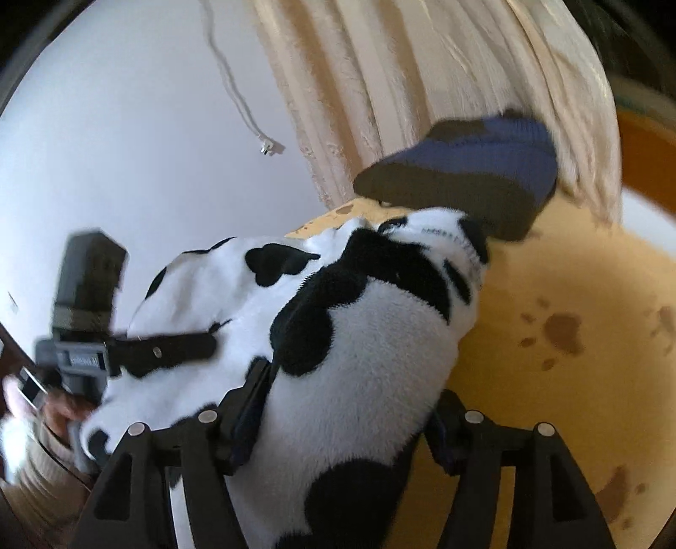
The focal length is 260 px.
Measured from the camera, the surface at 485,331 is 18.4 centimetres away.
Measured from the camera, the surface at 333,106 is 68.2 centimetres away.
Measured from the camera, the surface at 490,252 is 25.0 centimetres away.
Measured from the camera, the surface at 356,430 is 7.0 centimetres away.
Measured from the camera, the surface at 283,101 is 79.7 centimetres away.
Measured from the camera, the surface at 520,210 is 24.0 centimetres away.
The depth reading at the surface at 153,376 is 12.2 centimetres.
